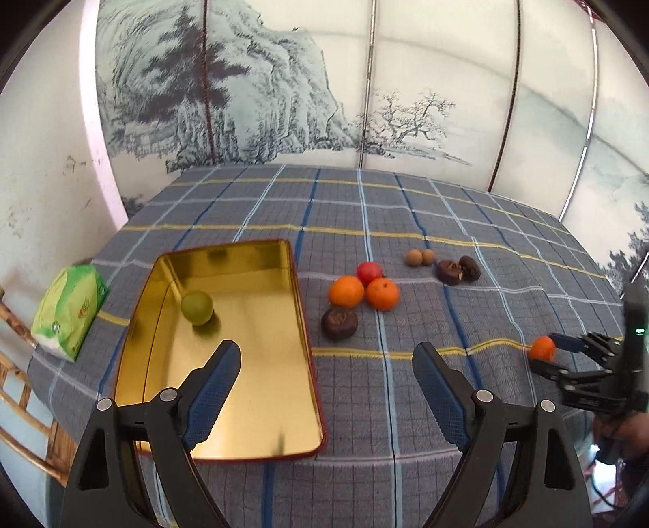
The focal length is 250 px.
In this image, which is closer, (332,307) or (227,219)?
(332,307)

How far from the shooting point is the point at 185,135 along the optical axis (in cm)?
64.7

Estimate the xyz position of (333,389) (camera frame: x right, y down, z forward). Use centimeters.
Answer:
(0.7, 10.6, 21.6)

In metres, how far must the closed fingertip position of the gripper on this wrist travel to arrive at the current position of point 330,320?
0.122

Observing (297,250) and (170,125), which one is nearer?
(297,250)

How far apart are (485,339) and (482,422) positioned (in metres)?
0.229

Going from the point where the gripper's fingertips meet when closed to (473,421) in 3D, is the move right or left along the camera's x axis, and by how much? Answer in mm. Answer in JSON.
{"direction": "right", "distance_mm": 46}

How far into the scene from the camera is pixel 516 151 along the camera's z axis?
62.3 cm

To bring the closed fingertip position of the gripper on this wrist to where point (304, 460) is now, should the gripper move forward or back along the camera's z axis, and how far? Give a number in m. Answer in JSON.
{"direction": "forward", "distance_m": 0.034}

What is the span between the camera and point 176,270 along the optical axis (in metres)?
0.290

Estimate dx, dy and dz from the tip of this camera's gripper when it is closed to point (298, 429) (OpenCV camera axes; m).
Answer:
(-0.023, 0.098, 0.055)

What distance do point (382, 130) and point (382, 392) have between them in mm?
749

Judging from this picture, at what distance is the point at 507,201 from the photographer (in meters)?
0.624

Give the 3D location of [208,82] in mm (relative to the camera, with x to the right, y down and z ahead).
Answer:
(-359, -591, 531)

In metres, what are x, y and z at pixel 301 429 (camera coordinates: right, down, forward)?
(-0.020, 0.133, 0.186)

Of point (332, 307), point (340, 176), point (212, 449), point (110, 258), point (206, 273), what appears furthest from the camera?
point (340, 176)

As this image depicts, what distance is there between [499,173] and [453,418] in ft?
3.176

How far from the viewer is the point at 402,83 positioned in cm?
56.5

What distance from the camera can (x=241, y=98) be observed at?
1.934 ft

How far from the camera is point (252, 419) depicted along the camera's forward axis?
0.189 m

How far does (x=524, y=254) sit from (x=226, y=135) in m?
0.885

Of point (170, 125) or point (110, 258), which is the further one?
point (170, 125)

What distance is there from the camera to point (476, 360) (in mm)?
229

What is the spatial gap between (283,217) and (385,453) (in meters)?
0.392

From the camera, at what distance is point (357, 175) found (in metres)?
0.614

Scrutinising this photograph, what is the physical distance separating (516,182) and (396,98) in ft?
1.835

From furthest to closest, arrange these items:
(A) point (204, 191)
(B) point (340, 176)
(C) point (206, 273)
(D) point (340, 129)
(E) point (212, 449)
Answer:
(D) point (340, 129)
(B) point (340, 176)
(A) point (204, 191)
(C) point (206, 273)
(E) point (212, 449)
